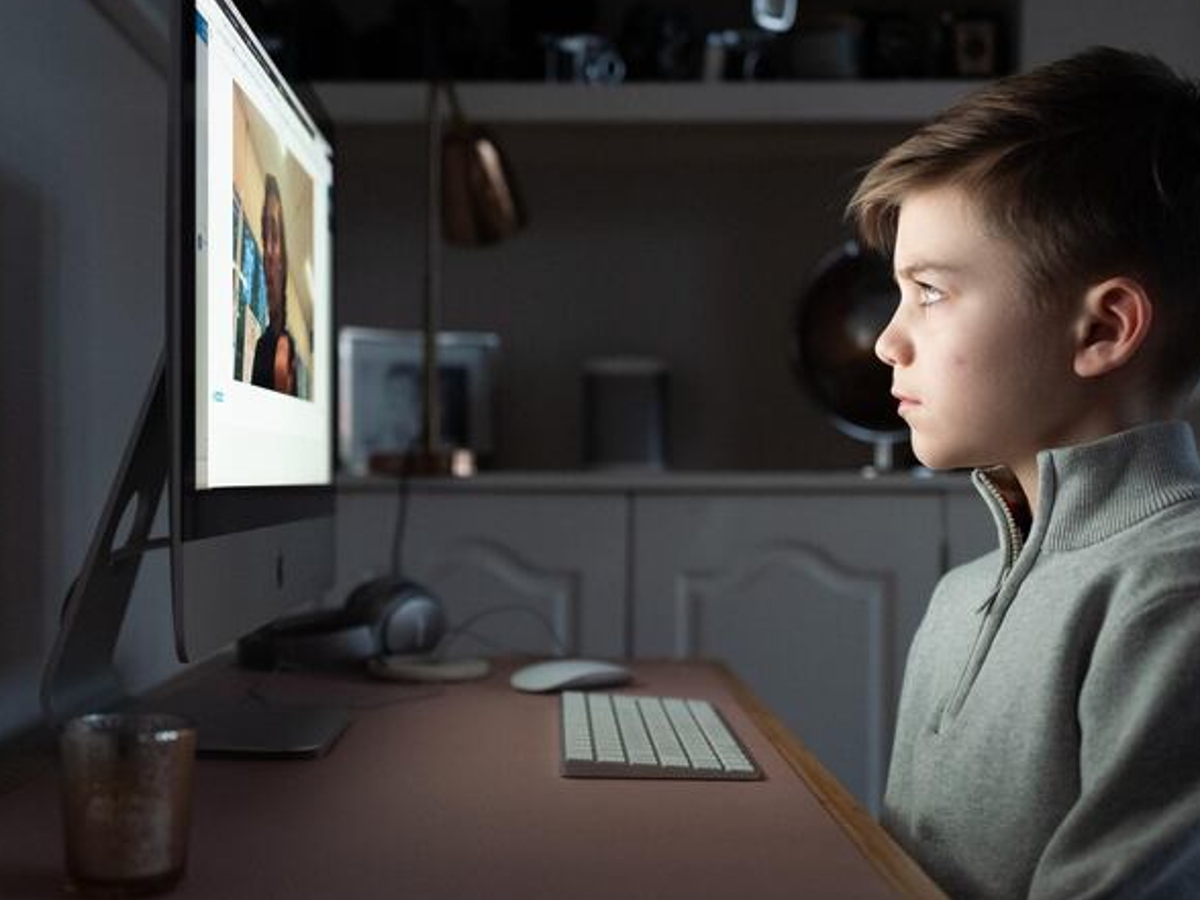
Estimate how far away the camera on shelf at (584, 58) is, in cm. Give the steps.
Edges: (544, 61), (624, 61)
Real size parallel to the image plane: about 11.7 cm
Apparent size = 624 - 544 = 80 px
Focal length: about 1670 px
Depth = focal length * real size / apparent size = 1670 * 11.7 / 80 = 244.2 cm
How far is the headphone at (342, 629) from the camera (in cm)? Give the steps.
Edges: (237, 646), (447, 617)
Real size parallel to the image plane: about 19.6 cm
Apparent size = sqrt((447 - 237)^2 + (646 - 617)^2) = 212 px
Depth = focal length * real size / apparent size = 1670 * 19.6 / 212 = 154.4 cm
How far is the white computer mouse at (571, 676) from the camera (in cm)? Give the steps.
Edges: (509, 681), (630, 670)
Real size parallel to the image plane: about 10.1 cm
Apparent size = sqrt((630 - 509)^2 + (681 - 670)^2) = 121 px
Depth = focal length * real size / apparent size = 1670 * 10.1 / 121 = 139.4 cm
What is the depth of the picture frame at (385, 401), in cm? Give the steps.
Edges: (360, 327), (360, 476)
Real size parallel to the image plane: about 21.7 cm
Apparent size = 476 - 327 = 149 px
Depth = focal length * real size / apparent size = 1670 * 21.7 / 149 = 243.2 cm
